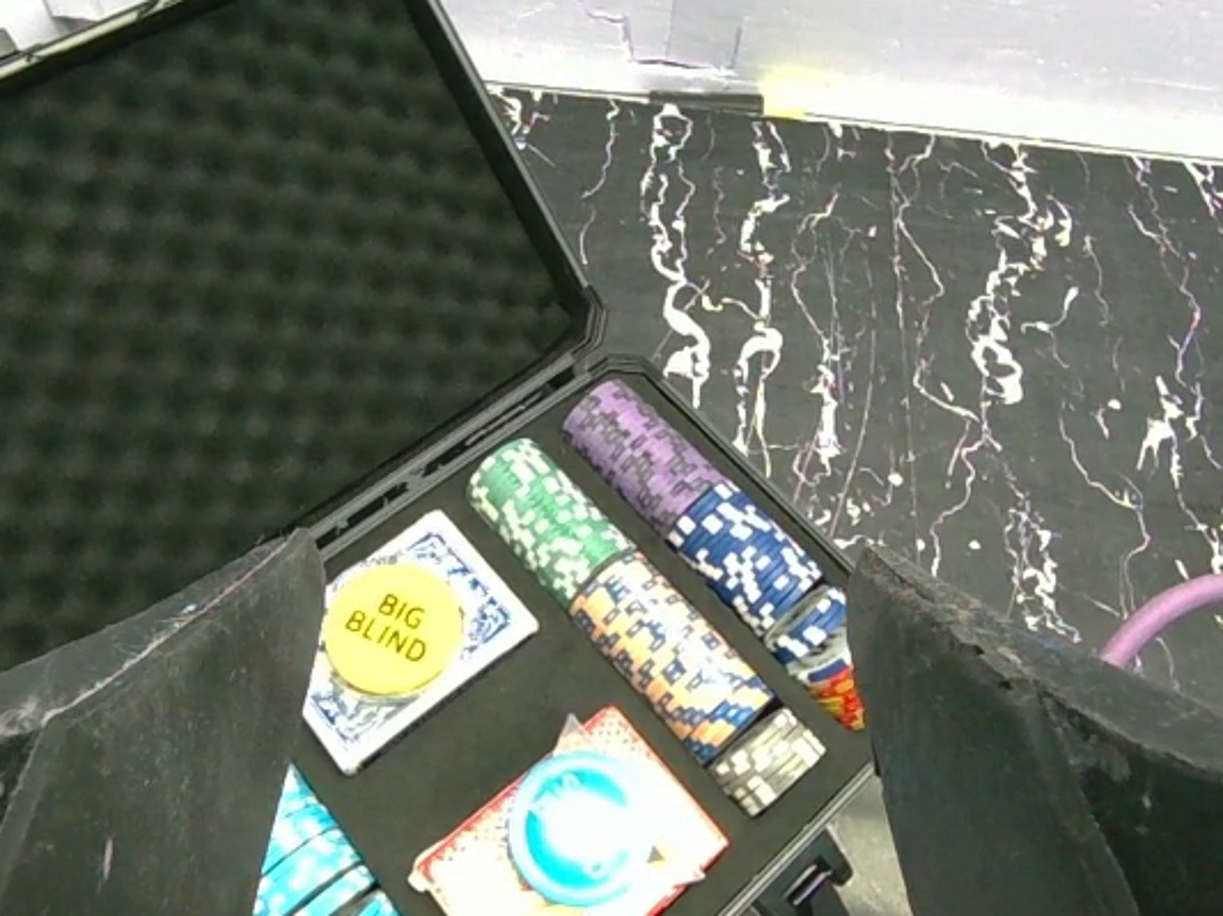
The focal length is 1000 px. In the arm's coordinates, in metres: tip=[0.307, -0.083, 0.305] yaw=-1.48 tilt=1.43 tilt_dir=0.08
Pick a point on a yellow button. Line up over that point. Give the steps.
Yellow button: at (391, 634)
Going straight down, the gripper lands at: (542, 838)
Gap right in the picture ≈ -0.058 m
Gap up in the picture ≈ 0.072 m
Picture right, in the arm's axes = (cos(yaw), sin(yaw)) = (cos(-1.48), sin(-1.48)) = (0.091, -0.996)
Picture up, in the arm's axes = (-sin(yaw), cos(yaw)) = (0.996, 0.091)
Move = gap right × picture right + gap up × picture up = -0.058 × (0.091, -0.996) + 0.072 × (0.996, 0.091) = (0.066, 0.064) m
Goal = tip + move = (0.307, -0.083) + (0.066, 0.064) = (0.373, -0.019) m
Distance to move = √(0.066² + 0.064²) = 0.092 m
Lined up to begin with (within 0.02 m)? 0.092 ≥ 0.02, so no
